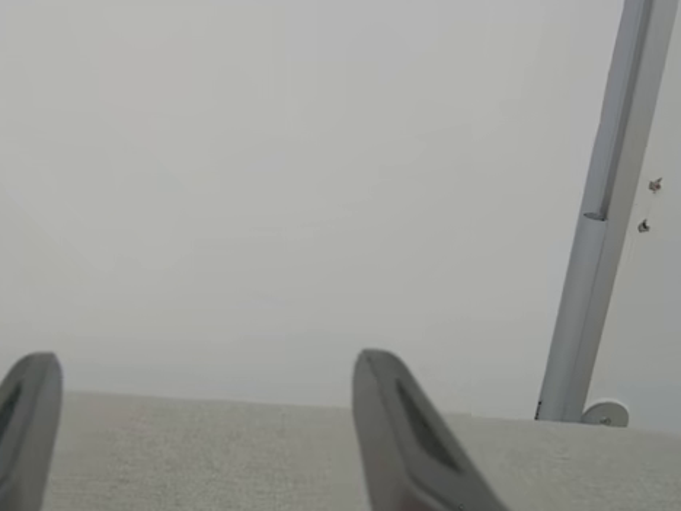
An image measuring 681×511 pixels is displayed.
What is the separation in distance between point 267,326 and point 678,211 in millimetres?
384

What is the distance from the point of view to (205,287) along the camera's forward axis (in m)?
0.635

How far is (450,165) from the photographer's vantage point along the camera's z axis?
61.7 centimetres

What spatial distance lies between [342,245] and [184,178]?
0.147 m

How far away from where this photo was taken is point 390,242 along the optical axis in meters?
0.636

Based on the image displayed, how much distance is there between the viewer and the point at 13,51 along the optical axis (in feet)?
1.783

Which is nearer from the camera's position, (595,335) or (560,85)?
(560,85)

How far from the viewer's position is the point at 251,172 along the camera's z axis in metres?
0.602

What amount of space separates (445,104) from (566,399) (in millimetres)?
342

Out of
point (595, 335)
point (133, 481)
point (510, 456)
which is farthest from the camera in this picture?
point (595, 335)

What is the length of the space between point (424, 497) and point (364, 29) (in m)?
0.526

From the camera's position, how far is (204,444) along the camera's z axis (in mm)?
447

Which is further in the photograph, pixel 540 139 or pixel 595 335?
pixel 595 335

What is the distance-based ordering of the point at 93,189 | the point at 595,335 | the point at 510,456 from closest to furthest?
1. the point at 510,456
2. the point at 93,189
3. the point at 595,335

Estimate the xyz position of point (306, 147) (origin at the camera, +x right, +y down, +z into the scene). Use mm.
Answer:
(-29, -88, 599)

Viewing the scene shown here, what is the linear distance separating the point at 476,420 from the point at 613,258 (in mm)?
266

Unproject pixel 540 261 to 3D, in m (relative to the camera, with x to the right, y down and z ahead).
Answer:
(0.163, 0.005, 0.656)

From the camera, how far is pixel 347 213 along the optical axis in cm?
62.3

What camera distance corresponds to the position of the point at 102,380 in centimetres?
65.8

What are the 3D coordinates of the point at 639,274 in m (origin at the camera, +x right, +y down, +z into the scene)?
(0.272, 0.017, 0.742)

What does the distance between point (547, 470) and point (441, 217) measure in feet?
0.753

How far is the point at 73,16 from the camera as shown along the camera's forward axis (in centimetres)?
54.0

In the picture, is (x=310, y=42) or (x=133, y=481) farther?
(x=310, y=42)
